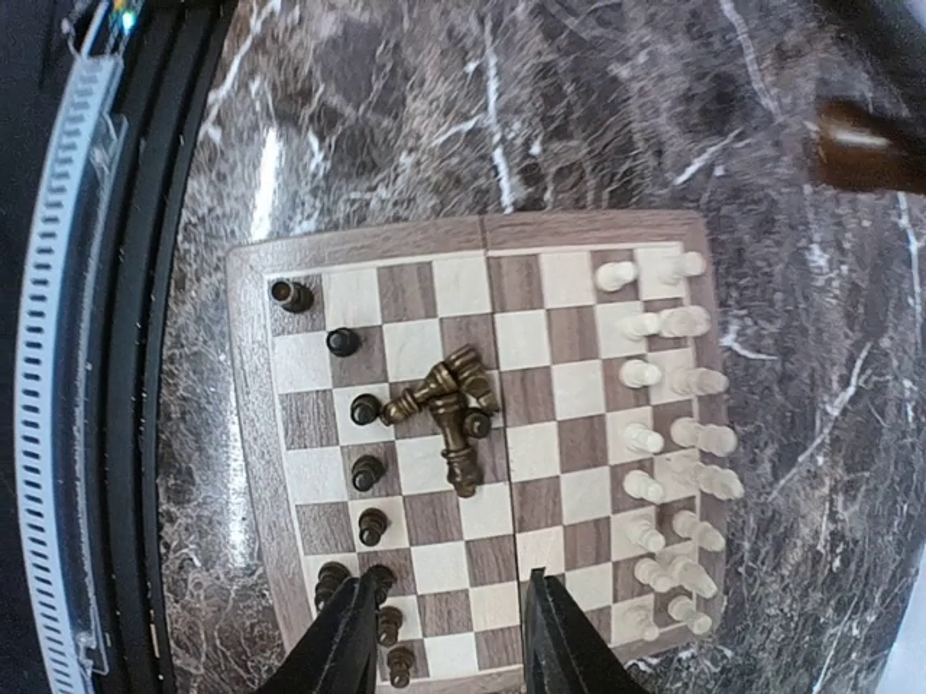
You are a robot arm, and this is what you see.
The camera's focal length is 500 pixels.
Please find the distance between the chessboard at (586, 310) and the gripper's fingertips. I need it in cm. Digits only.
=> 20
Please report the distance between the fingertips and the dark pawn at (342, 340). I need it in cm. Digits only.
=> 17
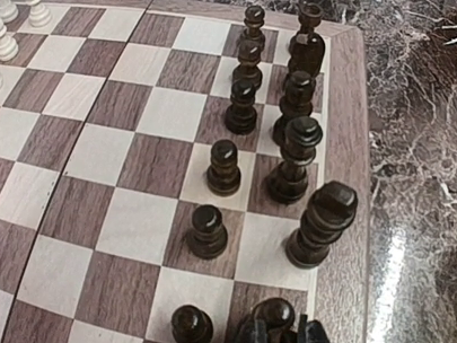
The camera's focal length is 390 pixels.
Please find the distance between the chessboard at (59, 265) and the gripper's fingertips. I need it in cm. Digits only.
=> 10
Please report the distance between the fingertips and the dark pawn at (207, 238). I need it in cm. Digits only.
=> 5
